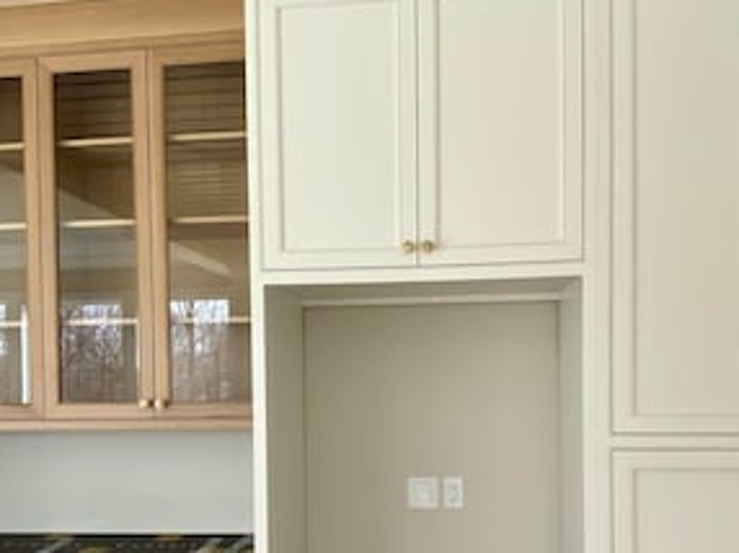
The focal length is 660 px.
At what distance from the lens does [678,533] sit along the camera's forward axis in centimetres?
153

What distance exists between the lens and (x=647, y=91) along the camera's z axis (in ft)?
5.55

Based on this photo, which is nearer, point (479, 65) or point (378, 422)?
point (479, 65)

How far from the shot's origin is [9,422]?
2.15m

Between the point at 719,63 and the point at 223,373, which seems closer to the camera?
the point at 719,63

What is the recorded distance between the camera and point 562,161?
1.70 m

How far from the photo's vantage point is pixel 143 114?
2227 millimetres

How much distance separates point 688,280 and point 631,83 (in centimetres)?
50

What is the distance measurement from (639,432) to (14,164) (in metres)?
2.12

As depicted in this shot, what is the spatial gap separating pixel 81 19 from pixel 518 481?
80.3 inches

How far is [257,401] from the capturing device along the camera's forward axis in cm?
175

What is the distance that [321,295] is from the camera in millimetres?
2058

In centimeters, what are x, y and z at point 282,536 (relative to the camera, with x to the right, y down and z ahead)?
(-25, 77, 182)

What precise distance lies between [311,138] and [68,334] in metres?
1.08

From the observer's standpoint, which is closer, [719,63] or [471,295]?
[719,63]

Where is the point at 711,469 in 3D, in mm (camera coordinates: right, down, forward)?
(844, 482, 1535)

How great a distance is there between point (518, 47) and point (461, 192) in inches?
15.1

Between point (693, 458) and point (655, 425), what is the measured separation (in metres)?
0.12

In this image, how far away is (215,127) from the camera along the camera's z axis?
2243 millimetres

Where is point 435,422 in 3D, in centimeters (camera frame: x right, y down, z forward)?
(22, 51, 215)

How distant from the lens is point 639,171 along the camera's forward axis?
1663mm
